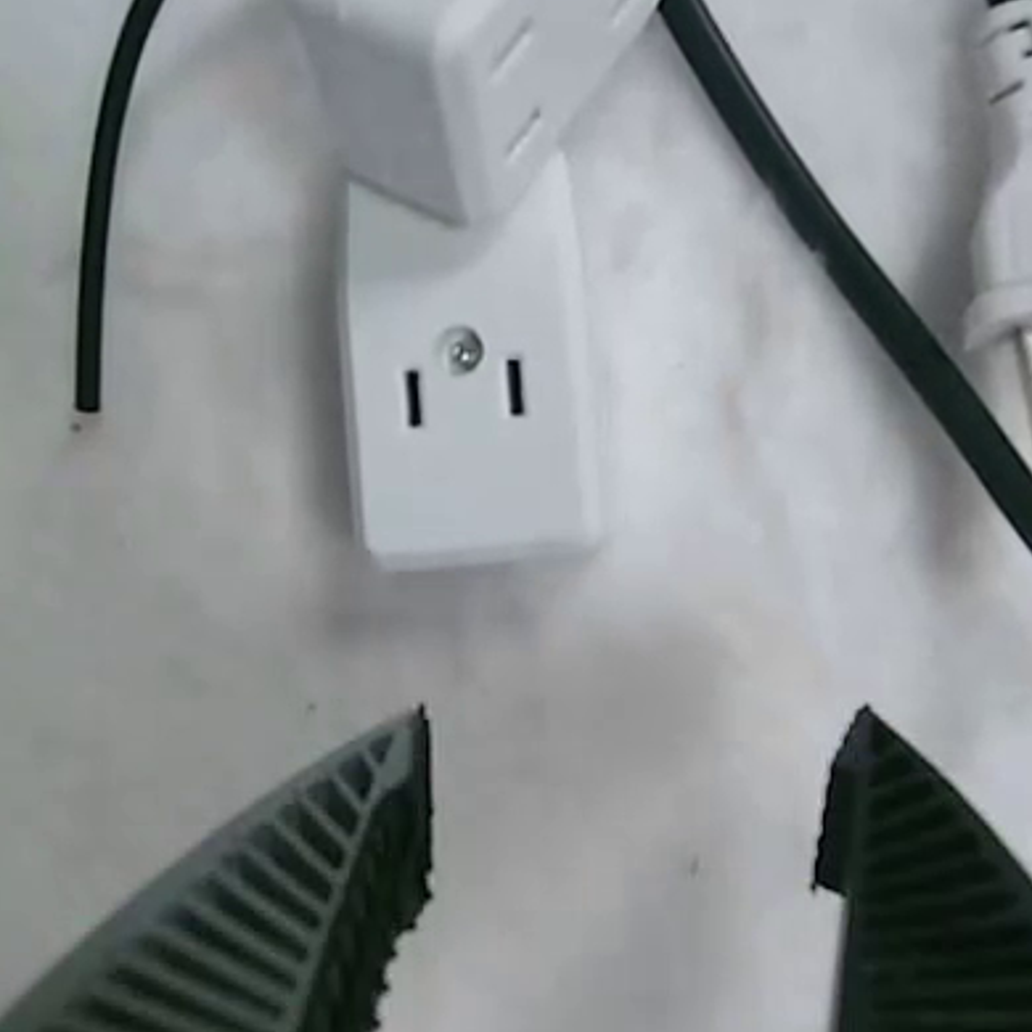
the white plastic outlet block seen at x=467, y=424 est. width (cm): 2.9
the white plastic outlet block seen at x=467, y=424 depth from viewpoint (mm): 136
